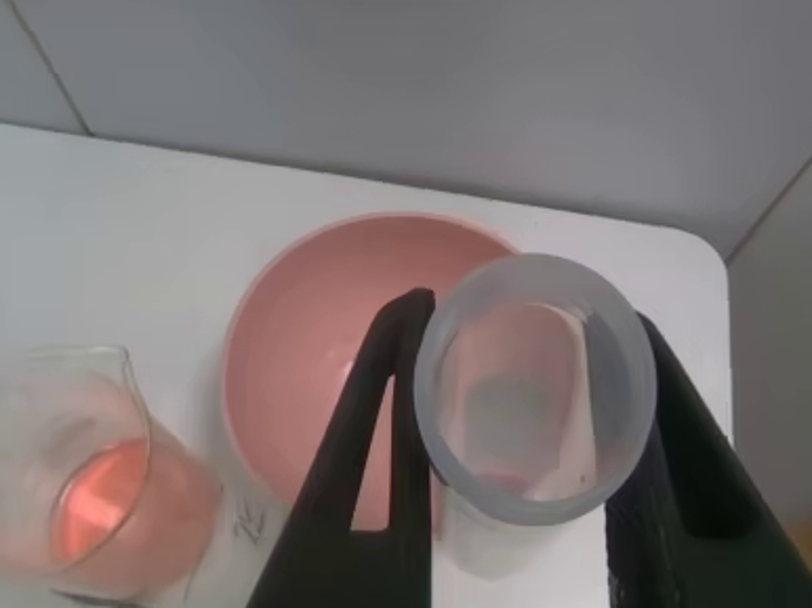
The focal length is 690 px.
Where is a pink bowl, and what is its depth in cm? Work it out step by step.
Location: (381, 255)
Edges: (232, 436), (430, 215)
Size in pixels = sqrt((430 - 232)**2 + (436 - 215)**2) = 297 px
Real size ~ 12.9 cm
Distance = focal length * real size / size in pixels = 690 * 12.9 / 297 = 30.0 cm
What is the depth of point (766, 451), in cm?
75.5
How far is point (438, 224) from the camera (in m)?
0.310
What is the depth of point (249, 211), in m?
0.388
